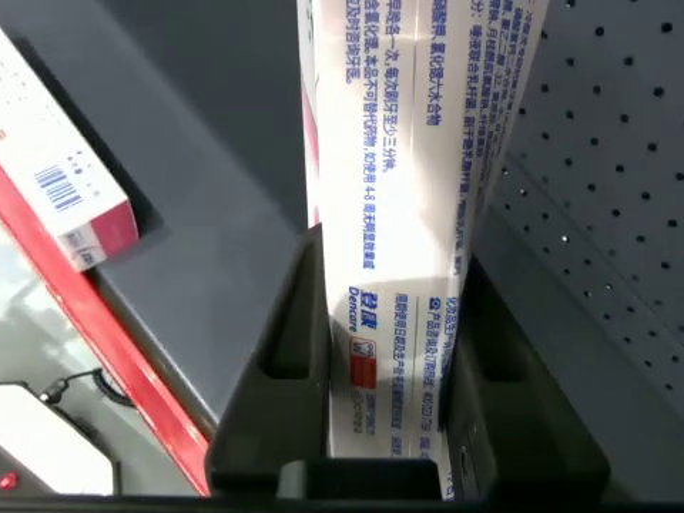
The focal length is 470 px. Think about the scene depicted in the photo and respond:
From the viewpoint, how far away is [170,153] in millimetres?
343

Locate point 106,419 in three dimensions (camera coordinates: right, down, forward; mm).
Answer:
(-517, 359, 1016)

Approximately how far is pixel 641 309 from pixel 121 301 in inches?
15.33

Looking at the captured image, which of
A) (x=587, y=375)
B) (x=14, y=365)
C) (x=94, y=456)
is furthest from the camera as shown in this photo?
(x=14, y=365)

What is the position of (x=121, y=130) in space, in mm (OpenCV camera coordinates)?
(-161, -92, 339)

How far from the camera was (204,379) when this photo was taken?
301 millimetres

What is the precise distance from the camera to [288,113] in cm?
38.4

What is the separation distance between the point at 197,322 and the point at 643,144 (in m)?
0.313

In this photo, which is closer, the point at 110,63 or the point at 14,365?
the point at 110,63

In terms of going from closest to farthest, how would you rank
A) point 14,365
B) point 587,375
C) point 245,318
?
point 245,318 → point 587,375 → point 14,365

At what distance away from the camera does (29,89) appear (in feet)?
0.949

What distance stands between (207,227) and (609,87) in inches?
11.02

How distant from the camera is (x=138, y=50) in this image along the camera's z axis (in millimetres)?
365

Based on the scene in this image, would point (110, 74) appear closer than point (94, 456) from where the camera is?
Yes

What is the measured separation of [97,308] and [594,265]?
373 mm

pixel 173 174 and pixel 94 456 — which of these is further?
pixel 94 456

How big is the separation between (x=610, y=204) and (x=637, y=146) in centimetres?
5.1

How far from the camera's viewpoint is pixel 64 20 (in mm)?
356

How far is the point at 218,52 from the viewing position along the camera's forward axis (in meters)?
0.385

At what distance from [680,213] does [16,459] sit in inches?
41.62

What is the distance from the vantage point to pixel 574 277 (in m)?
0.396

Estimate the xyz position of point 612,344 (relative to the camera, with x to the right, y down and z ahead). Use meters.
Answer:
(0.238, 0.077, 0.409)

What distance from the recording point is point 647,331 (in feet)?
1.239
